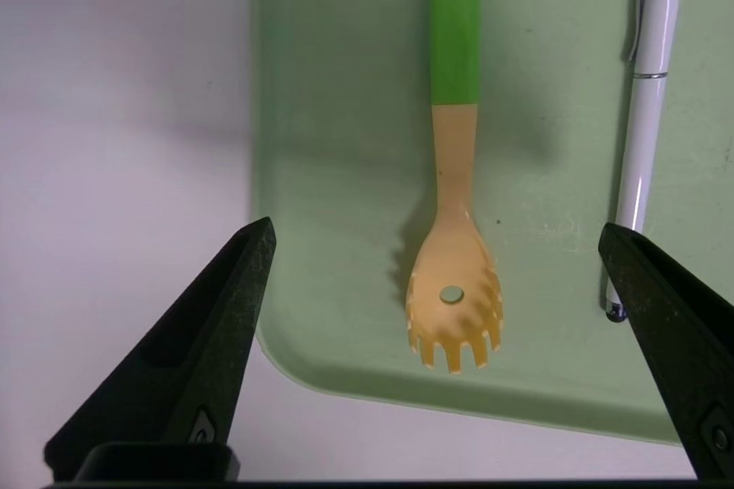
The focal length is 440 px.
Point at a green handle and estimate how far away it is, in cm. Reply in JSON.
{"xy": [448, 70], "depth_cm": 13.0}
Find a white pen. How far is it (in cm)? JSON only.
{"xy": [651, 26], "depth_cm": 12.7}
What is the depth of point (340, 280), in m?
0.178
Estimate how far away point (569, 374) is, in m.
0.192
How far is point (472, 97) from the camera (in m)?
0.133
